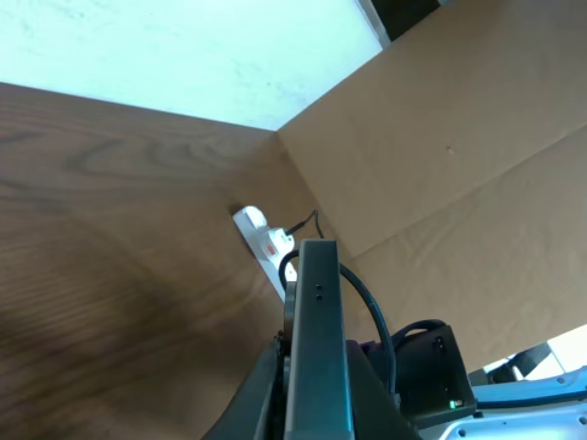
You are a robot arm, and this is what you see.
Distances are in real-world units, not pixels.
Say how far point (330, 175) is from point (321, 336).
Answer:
1.014 metres
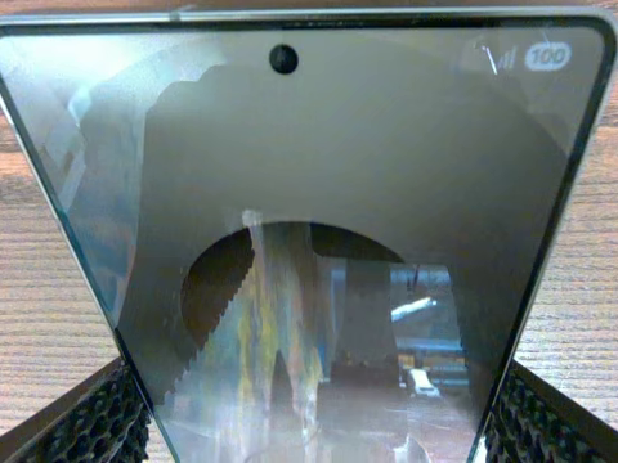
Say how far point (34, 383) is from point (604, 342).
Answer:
0.194 metres
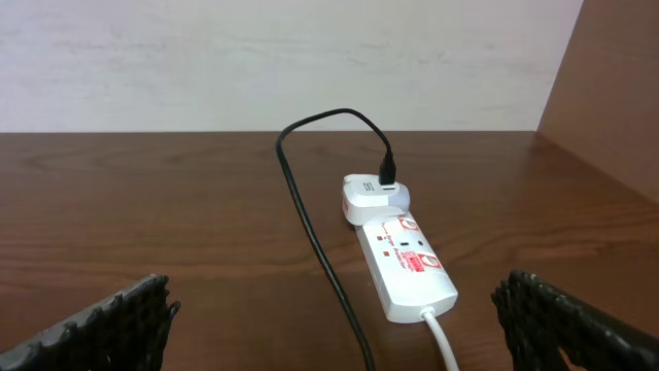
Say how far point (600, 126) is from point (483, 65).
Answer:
0.219 metres
